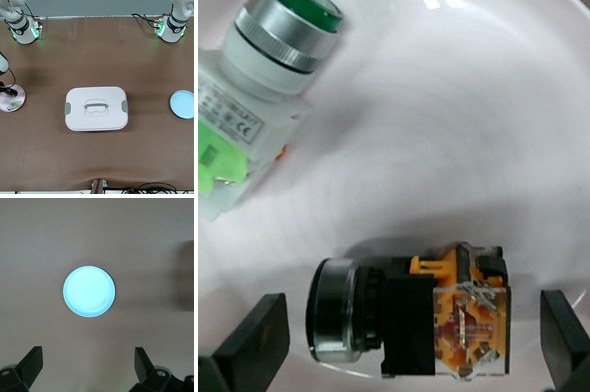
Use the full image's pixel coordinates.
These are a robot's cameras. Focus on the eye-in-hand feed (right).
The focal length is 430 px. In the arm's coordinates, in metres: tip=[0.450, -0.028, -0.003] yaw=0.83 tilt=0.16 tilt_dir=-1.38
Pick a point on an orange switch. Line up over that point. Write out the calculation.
Orange switch: at (407, 320)
Spot straight below the gripper: (413, 299)
Gap right in the picture ≈ 0.001 m
Gap up in the picture ≈ 0.008 m (measured in the arm's xy plane; from this camera angle, the point appears below the landing spot)
Picture right, in the arm's axes = (cos(yaw), sin(yaw)) = (cos(0.83), sin(0.83)) = (0.675, 0.738)
Picture up, in the arm's axes = (-sin(yaw), cos(yaw)) = (-0.738, 0.675)
Move = gap right · picture right + gap up · picture up = 0.001 · (0.675, 0.738) + 0.008 · (-0.738, 0.675) = (-0.005, 0.006) m
Goal = tip + move = (0.450, -0.028) + (-0.005, 0.006) = (0.445, -0.022) m
Length of the move = √((-0.005)² + 0.006²) = 0.008 m
Lined up to begin with (within 0.02 m)? 0.008 < 0.02, so yes
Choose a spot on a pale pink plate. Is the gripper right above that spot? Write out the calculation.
Pale pink plate: at (473, 99)
Spot straight below the gripper: (413, 299)
Gap right in the picture ≈ 0.022 m
Gap up in the picture ≈ 0.077 m
Picture right, in the arm's axes = (cos(yaw), sin(yaw)) = (cos(0.83), sin(0.83)) = (0.675, 0.738)
Picture up, in the arm's axes = (-sin(yaw), cos(yaw)) = (-0.738, 0.675)
Move = gap right · picture right + gap up · picture up = 0.022 · (0.675, 0.738) + 0.077 · (-0.738, 0.675) = (-0.042, 0.068) m
Goal = tip + move = (0.450, -0.028) + (-0.042, 0.068) = (0.408, 0.040) m
Length of the move = √((-0.042)² + 0.068²) = 0.080 m
Lined up (within 0.02 m)? 0.080 ≥ 0.02, so no
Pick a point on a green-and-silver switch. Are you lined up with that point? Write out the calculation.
Green-and-silver switch: at (240, 114)
Spot straight below the gripper: (413, 299)
Gap right in the picture ≈ -0.045 m
Gap up in the picture ≈ 0.076 m
Picture right, in the arm's axes = (cos(yaw), sin(yaw)) = (cos(0.83), sin(0.83)) = (0.675, 0.738)
Picture up, in the arm's axes = (-sin(yaw), cos(yaw)) = (-0.738, 0.675)
Move = gap right · picture right + gap up · picture up = -0.045 · (0.675, 0.738) + 0.076 · (-0.738, 0.675) = (-0.086, 0.018) m
Goal = tip + move = (0.450, -0.028) + (-0.086, 0.018) = (0.364, -0.010) m
Length of the move = √((-0.086)² + 0.018²) = 0.088 m
Lined up (within 0.02 m)? 0.088 ≥ 0.02, so no
